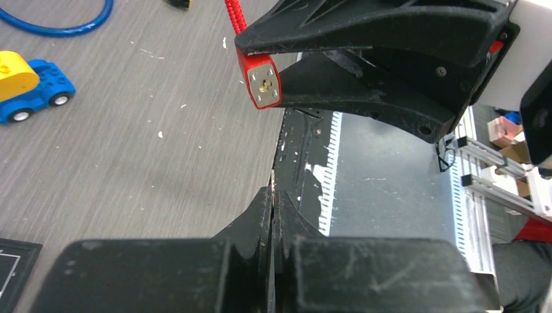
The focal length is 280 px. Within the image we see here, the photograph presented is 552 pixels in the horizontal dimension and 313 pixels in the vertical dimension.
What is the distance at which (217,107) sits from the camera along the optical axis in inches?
19.51

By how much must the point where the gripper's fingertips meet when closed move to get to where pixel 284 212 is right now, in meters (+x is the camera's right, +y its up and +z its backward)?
(0.006, -0.002, 0.045)

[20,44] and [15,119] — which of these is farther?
[20,44]

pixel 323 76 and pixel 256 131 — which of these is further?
pixel 256 131

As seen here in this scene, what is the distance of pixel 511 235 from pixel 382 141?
0.508 m

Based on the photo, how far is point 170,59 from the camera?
0.489 meters

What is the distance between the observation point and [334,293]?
3.0 centimetres

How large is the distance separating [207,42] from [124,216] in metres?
0.343

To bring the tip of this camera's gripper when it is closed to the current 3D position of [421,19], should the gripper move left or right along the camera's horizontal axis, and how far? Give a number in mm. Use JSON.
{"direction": "right", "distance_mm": 65}

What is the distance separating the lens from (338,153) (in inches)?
22.56

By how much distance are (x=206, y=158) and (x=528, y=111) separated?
400mm

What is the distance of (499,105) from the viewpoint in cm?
14.5

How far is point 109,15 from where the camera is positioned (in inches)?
18.43

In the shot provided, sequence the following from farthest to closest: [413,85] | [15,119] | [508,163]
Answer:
1. [508,163]
2. [15,119]
3. [413,85]

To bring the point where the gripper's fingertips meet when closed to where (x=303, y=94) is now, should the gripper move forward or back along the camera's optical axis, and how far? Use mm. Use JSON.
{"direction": "forward", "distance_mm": 28}

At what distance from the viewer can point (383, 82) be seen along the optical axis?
175 millimetres

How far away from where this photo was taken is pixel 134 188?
398mm

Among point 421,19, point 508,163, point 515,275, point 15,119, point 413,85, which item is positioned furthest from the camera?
point 508,163

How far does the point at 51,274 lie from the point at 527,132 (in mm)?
175

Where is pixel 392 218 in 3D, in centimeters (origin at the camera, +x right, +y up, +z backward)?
(23.9, -12.5, -57.3)

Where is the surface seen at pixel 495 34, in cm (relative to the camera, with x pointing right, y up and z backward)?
(8.6, 4.8, -10.9)

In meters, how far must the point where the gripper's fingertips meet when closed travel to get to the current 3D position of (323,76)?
0.086

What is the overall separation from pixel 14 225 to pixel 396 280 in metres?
0.446

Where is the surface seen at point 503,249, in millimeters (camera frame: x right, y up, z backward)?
(587, -237, -718)

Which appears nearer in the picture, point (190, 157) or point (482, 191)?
point (190, 157)

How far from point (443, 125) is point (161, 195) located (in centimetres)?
37.1

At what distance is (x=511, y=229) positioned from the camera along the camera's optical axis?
0.791 metres
